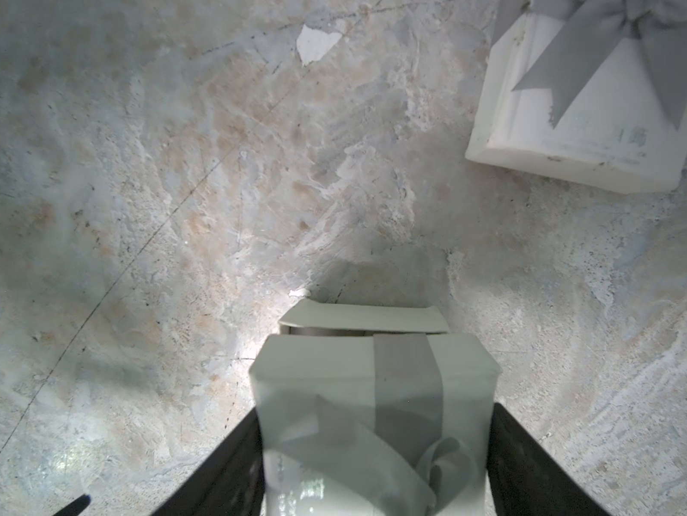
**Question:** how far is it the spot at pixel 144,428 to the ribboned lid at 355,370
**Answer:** 6.3 in.

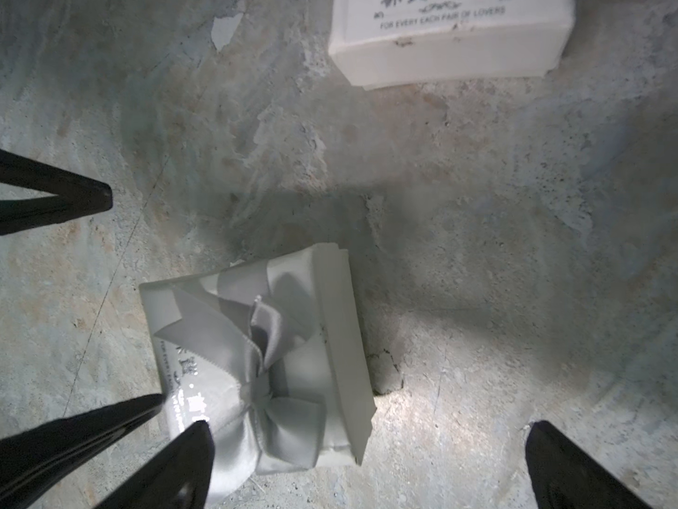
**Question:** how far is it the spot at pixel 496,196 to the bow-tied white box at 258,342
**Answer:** 4.1 in.

